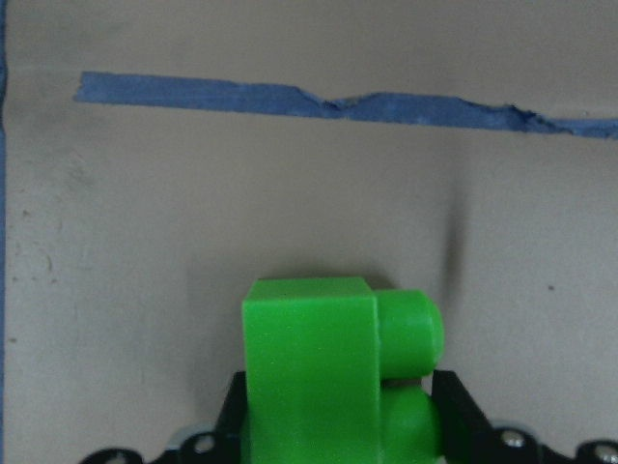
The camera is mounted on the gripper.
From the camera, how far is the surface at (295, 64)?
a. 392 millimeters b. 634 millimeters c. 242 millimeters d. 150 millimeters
d
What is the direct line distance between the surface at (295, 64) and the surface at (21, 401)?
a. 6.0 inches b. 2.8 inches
a
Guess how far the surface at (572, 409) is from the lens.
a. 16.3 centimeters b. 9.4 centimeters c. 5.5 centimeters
a
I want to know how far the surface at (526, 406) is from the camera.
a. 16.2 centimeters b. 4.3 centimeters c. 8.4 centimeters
a
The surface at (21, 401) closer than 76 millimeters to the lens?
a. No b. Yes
a
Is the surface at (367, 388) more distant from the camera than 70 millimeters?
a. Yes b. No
a
